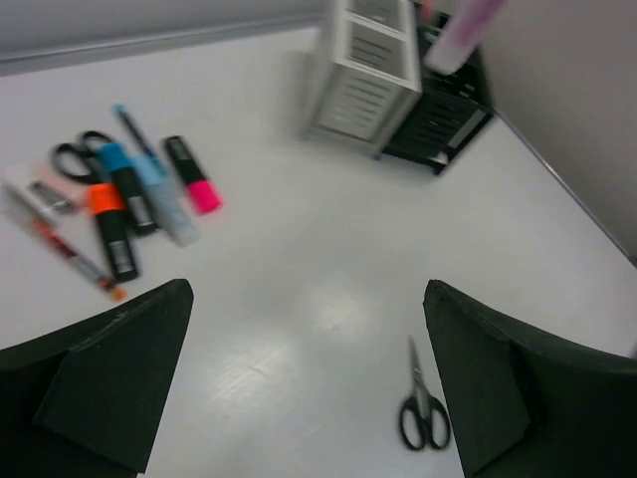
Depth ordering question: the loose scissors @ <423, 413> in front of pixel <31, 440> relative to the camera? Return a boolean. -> false
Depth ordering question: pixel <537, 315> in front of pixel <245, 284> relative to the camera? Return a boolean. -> false
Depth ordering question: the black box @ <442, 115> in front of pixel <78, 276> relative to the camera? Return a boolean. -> false
